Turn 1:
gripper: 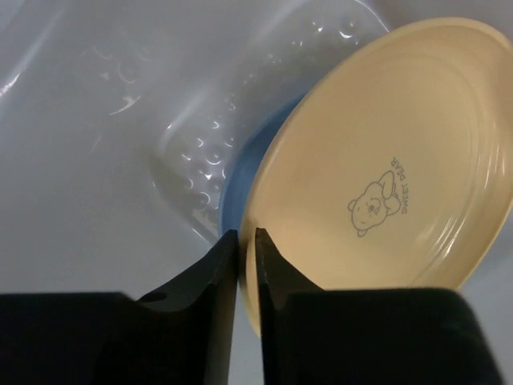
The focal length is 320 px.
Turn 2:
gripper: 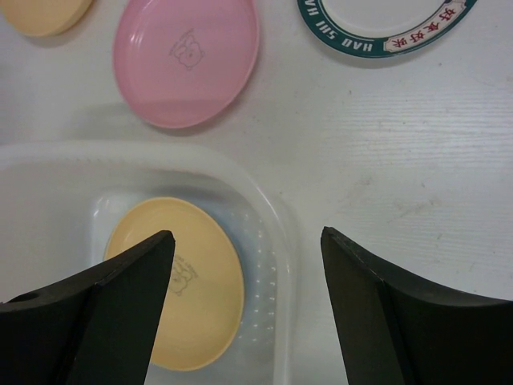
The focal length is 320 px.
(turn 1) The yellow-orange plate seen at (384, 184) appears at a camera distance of 6.9 inches.
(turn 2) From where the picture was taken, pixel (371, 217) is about 12.9 inches away.
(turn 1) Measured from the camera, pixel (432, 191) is 7.5 inches away.
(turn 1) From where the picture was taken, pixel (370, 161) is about 6.5 inches away.
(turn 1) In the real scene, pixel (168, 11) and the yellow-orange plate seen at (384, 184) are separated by 6.7 inches, point to point.
